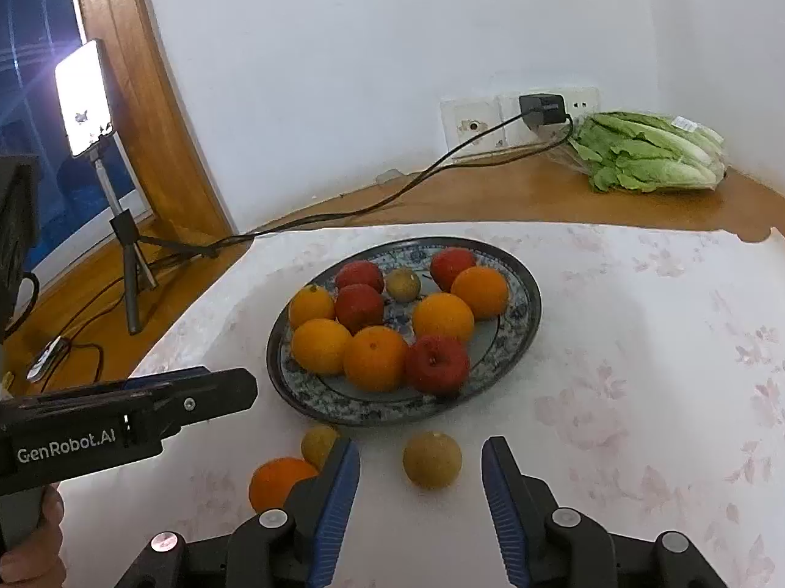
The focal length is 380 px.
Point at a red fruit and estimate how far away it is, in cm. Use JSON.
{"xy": [437, 363], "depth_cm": 17.2}
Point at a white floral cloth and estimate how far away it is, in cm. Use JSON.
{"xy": [691, 388], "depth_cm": 16.4}
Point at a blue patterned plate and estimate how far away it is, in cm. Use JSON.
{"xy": [501, 341], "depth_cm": 21.0}
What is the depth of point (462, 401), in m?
0.17
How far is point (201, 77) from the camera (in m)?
0.32
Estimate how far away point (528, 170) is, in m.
0.42
